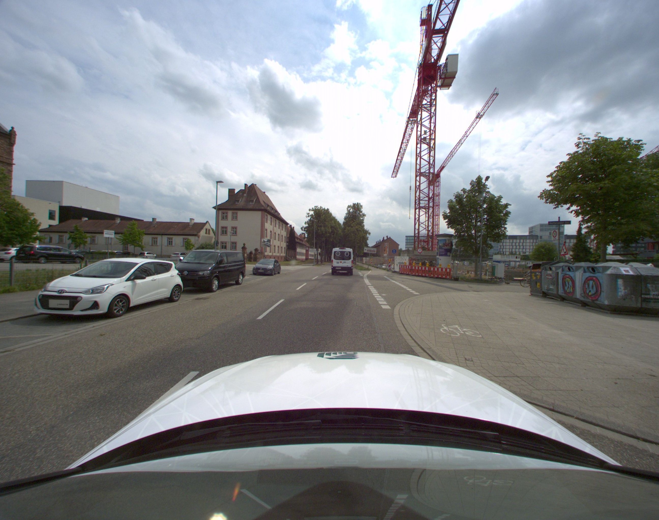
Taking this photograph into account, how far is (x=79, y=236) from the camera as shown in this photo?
166ft

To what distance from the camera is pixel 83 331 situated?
514cm

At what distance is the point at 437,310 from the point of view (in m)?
7.31

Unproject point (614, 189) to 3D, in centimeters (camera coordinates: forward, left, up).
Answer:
(1096, -1247, 302)

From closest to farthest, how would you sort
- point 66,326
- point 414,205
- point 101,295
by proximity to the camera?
point 66,326 < point 101,295 < point 414,205

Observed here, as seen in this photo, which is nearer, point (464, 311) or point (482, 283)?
point (464, 311)

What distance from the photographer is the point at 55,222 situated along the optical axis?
64667 millimetres

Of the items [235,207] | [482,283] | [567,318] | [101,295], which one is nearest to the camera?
[101,295]

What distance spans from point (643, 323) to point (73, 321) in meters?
13.9

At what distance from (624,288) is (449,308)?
5288mm

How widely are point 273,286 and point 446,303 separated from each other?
8727 millimetres

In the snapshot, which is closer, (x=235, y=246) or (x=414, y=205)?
(x=414, y=205)

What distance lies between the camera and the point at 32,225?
1277 inches

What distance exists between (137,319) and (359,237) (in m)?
55.1

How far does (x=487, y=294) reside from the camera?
40.5ft

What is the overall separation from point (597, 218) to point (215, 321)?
16.5m

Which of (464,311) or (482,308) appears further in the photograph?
(482,308)

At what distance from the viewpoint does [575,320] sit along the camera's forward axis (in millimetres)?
6505

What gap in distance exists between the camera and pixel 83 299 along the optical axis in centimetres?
582

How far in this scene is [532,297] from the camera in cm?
1152

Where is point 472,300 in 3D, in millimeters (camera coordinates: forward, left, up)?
(9658, -5406, -1634)

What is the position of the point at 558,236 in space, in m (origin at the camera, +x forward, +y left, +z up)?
(13.30, -12.08, 1.16)

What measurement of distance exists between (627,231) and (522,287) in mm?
7543
